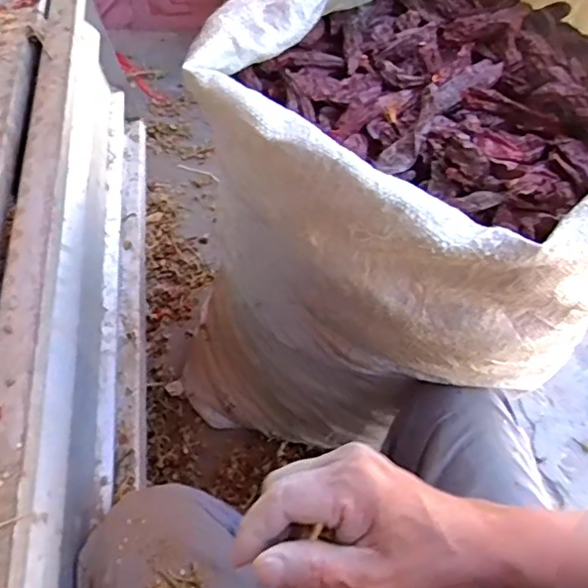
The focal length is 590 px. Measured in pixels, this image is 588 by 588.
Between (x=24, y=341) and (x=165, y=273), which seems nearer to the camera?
(x=24, y=341)

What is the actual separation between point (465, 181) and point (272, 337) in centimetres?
37.7

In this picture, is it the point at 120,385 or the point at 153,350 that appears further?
the point at 153,350

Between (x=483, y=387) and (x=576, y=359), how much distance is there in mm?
601

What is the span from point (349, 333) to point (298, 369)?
0.194m

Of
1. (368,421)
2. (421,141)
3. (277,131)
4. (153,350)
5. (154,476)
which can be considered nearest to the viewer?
(277,131)

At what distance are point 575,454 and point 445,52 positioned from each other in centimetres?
77.6

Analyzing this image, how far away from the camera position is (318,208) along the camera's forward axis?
42.7 centimetres

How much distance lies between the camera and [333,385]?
0.802 m

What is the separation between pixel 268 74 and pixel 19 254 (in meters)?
0.293

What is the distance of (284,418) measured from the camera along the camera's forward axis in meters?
0.965

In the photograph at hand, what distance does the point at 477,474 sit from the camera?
23.77 inches

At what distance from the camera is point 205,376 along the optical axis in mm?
1054

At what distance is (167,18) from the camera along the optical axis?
1.557 meters

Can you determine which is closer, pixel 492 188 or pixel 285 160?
pixel 285 160

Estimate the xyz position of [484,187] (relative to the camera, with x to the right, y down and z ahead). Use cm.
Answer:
(17.7, -9.9, 53.5)

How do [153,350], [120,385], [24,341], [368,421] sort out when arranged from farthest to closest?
[153,350] → [368,421] → [120,385] → [24,341]

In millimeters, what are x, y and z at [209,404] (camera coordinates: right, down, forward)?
(-148, 190, 1051)

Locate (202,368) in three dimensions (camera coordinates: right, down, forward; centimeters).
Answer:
(-16.2, 13.0, 105.9)

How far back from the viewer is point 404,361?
2.023ft

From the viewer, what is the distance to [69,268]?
61.3cm

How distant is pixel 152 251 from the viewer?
4.040 ft

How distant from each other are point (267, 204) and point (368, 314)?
0.469 feet
